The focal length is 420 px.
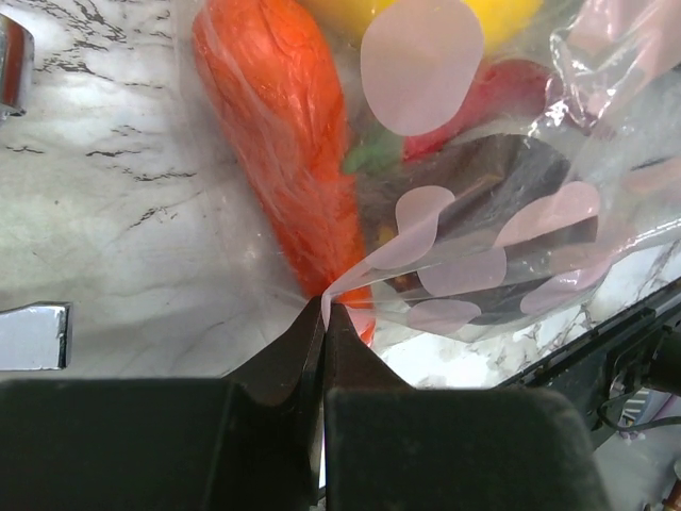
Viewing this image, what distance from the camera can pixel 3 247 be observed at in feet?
0.36

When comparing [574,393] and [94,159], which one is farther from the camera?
[574,393]

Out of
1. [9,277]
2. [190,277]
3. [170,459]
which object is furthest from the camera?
[190,277]

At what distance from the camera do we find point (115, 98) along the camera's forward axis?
116mm

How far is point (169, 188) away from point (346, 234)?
58 millimetres

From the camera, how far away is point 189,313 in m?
0.14

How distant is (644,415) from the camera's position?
46.8cm

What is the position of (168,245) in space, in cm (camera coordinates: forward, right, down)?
(13.4, -5.6, -0.5)

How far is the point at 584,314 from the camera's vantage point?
0.33m

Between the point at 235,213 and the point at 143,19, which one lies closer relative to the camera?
the point at 143,19

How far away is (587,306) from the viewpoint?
1.093ft

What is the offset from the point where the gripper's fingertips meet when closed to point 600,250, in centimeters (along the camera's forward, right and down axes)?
(2.0, 11.1, -2.3)

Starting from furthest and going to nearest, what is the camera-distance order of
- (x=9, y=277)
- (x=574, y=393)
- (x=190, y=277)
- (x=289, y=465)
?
1. (x=574, y=393)
2. (x=190, y=277)
3. (x=9, y=277)
4. (x=289, y=465)

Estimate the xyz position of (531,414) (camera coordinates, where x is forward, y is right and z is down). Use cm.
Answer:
(3.2, 1.4, 1.2)

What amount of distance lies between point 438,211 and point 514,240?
0.03m

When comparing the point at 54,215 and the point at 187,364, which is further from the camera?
the point at 187,364

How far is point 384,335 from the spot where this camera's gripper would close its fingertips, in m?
0.06

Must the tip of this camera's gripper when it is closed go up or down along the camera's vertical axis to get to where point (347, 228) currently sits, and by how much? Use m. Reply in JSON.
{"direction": "up", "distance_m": 0.030}

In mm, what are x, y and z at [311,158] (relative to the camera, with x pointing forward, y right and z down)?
(125, -10, -31)

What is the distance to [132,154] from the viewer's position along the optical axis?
12.2cm

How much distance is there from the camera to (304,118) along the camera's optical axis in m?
0.12

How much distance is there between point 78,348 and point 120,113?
7.1 cm

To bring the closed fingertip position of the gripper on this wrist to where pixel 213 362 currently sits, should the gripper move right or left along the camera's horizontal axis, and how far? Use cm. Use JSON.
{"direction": "left", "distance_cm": 4.2}

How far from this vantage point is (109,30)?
0.11 meters

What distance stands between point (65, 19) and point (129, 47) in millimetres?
15

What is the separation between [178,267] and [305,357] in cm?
6.7

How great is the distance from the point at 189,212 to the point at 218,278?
25 mm
